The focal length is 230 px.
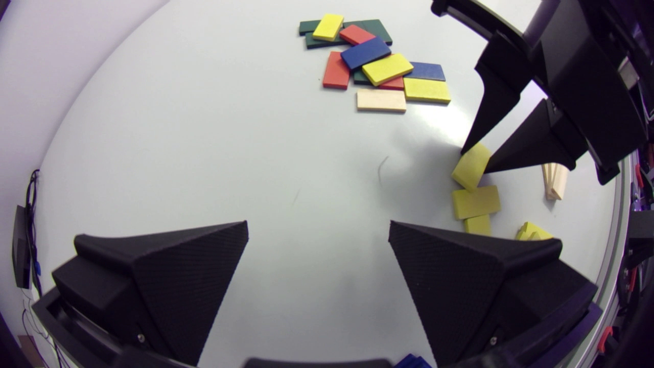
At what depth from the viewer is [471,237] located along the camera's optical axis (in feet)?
0.20

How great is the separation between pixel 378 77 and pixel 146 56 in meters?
0.34

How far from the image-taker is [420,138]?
16.6cm

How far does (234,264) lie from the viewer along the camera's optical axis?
0.09 m

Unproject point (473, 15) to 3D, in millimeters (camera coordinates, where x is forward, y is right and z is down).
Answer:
(82, 84, -81)

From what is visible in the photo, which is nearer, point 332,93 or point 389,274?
point 389,274

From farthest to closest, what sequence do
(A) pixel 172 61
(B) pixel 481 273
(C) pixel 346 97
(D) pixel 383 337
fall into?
(A) pixel 172 61 → (C) pixel 346 97 → (D) pixel 383 337 → (B) pixel 481 273

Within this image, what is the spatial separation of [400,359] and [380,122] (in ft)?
0.59

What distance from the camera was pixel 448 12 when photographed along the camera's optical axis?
0.10 metres

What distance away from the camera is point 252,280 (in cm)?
14.5

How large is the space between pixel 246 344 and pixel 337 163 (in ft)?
0.50

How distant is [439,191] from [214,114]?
0.656 ft

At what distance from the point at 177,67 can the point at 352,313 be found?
1.028 ft

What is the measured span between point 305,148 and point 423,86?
0.11 meters

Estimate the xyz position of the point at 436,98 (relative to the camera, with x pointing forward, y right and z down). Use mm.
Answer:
(171, 100, -58)

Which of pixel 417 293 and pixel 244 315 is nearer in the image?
pixel 417 293

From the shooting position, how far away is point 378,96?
177mm

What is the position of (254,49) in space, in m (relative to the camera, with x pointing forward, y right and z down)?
(0.220, -0.067, -0.126)

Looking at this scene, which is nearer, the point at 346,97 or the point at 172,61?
the point at 346,97

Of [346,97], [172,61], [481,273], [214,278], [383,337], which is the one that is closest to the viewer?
[481,273]

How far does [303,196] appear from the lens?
6.36 inches

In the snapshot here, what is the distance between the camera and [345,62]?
0.607 ft

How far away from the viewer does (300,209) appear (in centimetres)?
15.9
